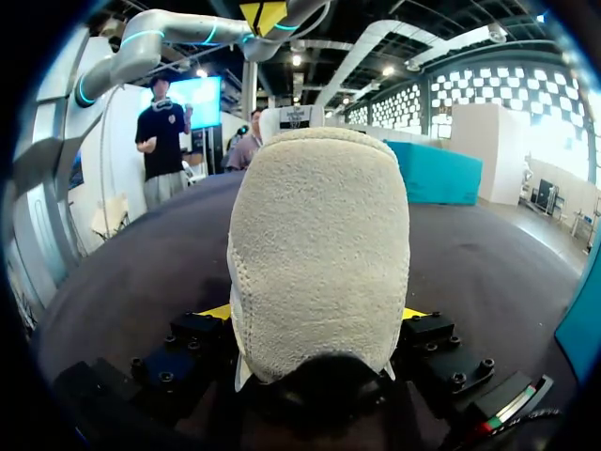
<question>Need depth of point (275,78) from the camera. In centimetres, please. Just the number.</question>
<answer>511</answer>
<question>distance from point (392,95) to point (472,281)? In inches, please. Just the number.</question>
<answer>300</answer>
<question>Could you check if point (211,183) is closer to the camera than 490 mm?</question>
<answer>No</answer>
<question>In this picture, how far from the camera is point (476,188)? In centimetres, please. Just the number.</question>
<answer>43</answer>
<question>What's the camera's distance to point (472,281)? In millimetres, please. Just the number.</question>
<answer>165</answer>
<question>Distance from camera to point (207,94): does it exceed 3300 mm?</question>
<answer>No</answer>
